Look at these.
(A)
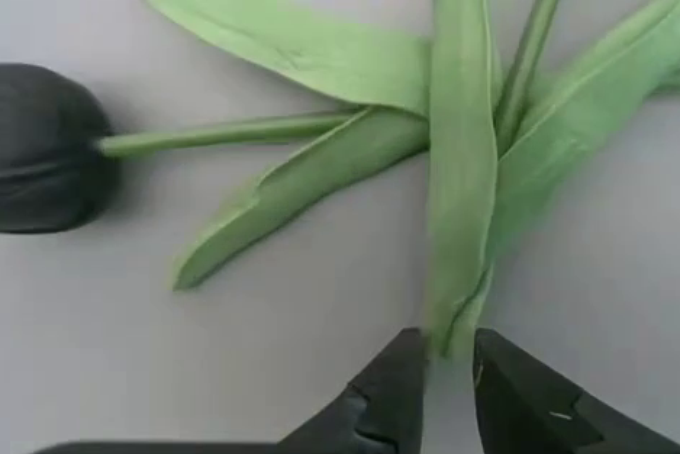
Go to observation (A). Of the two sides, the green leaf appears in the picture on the right.
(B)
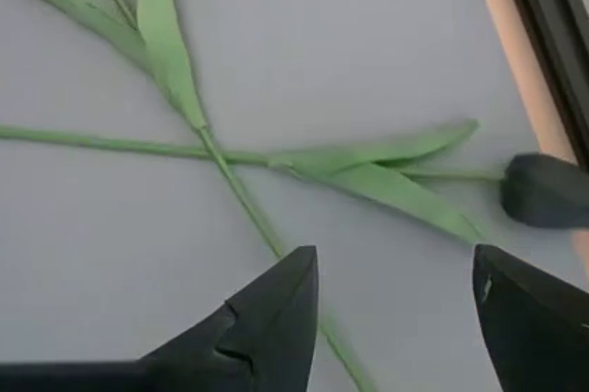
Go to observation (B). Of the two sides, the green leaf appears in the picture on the left.
